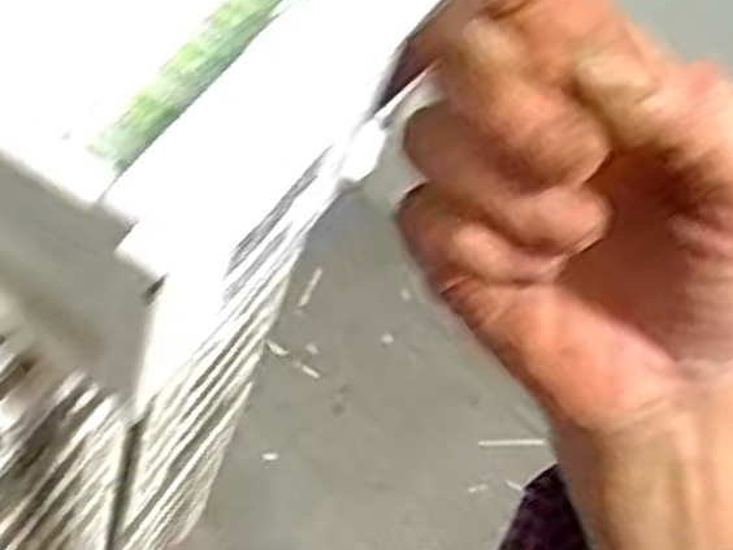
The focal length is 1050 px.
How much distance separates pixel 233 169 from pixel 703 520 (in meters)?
0.20

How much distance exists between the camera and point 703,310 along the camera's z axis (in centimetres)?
28.7

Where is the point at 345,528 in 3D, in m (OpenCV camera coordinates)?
(-0.032, 0.373, 1.570)

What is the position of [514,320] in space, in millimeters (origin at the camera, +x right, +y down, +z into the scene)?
(36, 14, 306)

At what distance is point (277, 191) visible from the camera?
202 mm

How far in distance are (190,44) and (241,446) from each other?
1386 mm

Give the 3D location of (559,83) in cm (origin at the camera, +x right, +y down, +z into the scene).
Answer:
(3.7, -3.9, 25.4)

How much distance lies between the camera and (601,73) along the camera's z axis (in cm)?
25.3

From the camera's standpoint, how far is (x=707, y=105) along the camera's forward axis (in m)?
0.26

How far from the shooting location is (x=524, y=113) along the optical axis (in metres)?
0.25

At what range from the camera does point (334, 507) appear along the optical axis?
1.59 meters

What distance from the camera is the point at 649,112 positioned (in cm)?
25.6

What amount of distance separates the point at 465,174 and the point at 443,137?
0.041ft

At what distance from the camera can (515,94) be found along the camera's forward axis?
0.840 feet

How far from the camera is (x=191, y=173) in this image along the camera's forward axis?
18.7 centimetres
